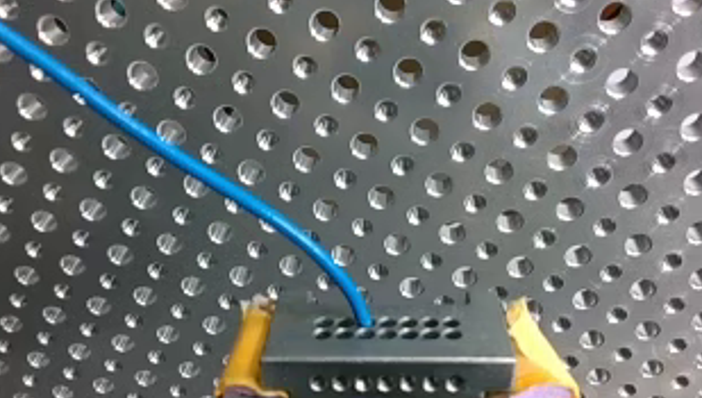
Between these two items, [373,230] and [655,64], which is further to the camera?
[373,230]

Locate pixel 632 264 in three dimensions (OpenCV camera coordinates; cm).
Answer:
(9.9, 2.3, 23.7)

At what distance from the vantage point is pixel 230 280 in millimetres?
257

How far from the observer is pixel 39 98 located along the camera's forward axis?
0.739ft

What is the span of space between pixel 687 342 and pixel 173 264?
0.195 metres

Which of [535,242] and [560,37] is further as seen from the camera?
[535,242]

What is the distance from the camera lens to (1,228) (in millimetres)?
258

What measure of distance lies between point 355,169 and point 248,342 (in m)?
0.118

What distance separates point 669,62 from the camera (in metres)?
0.200

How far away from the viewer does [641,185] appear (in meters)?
0.221

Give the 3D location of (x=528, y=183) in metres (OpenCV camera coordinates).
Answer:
(0.059, -0.005, 0.225)

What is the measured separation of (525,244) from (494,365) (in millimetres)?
139

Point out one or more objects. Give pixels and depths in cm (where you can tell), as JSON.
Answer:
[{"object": "grey connector", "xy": [389, 355], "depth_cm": 10.5}, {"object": "perforated table", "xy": [628, 169], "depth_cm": 21.9}, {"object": "thin blue cable", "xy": [148, 139]}]

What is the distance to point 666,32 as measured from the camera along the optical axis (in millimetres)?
196

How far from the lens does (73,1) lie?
0.208 m

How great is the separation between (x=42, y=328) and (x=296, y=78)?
15.4 cm

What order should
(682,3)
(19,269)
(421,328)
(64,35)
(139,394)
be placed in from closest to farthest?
(421,328)
(682,3)
(64,35)
(19,269)
(139,394)

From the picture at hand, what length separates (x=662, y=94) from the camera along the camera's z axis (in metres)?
0.205
